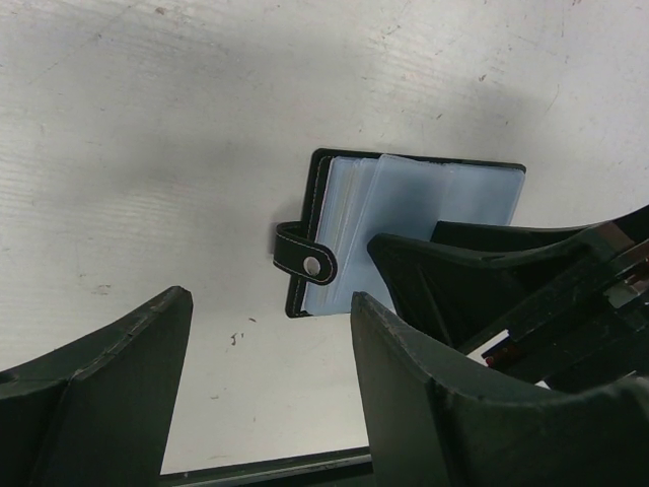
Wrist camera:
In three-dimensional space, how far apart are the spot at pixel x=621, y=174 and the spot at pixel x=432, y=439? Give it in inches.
14.8 inches.
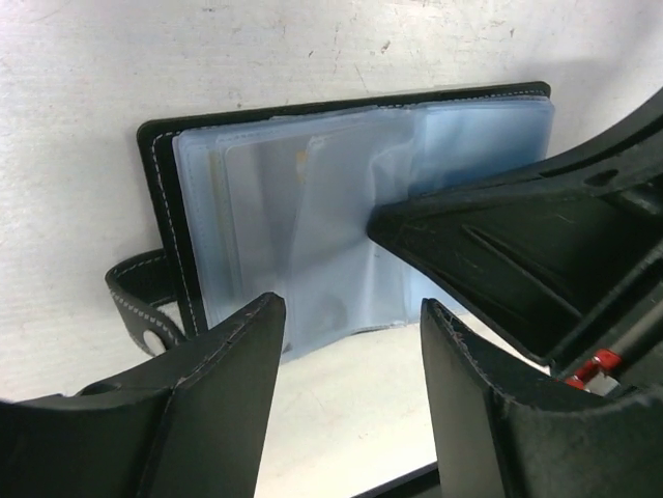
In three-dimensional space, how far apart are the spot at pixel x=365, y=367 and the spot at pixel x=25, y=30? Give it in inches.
7.2 inches.
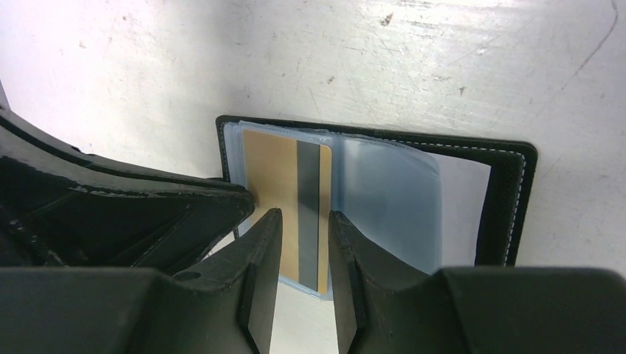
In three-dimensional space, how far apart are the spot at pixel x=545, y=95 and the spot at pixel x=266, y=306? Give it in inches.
4.4 inches.
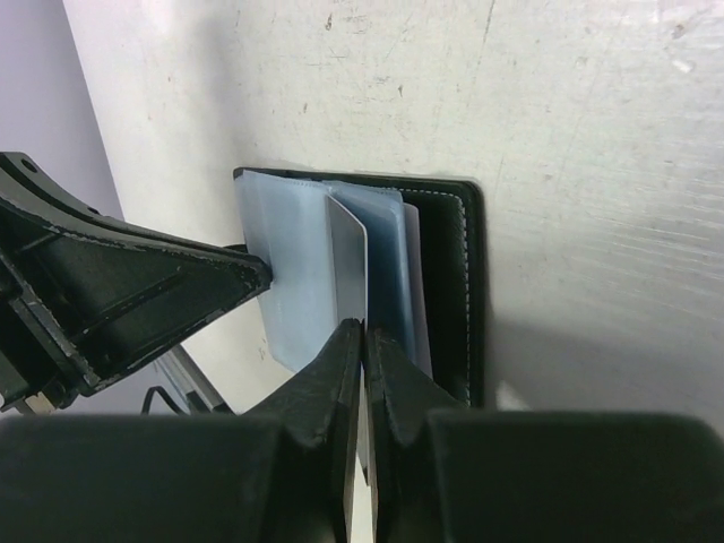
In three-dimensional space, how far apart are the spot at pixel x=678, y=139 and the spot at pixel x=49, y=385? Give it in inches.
8.3 inches.
